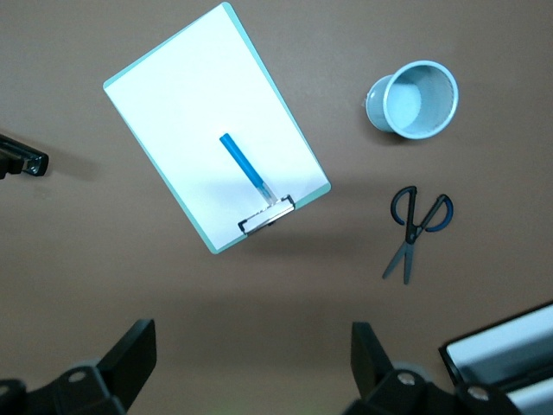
Quick check: the white clipboard wider than 20 in? no
Let me know the depth of the blue marker. Round it. approximately 20 in
